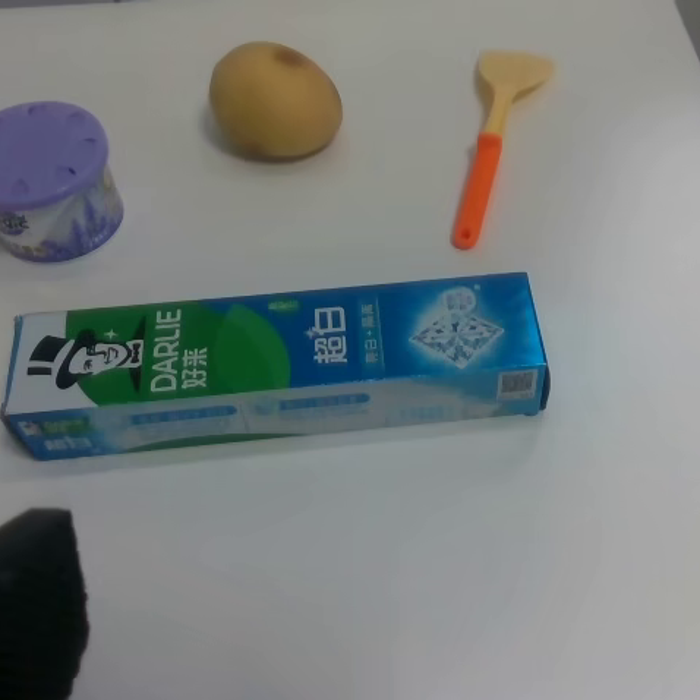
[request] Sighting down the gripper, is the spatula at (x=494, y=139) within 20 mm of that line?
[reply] no
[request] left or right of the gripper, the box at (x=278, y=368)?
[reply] left
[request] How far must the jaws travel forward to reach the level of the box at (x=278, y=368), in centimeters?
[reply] 26.6 cm
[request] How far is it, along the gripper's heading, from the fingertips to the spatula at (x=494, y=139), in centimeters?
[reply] 44.3 cm
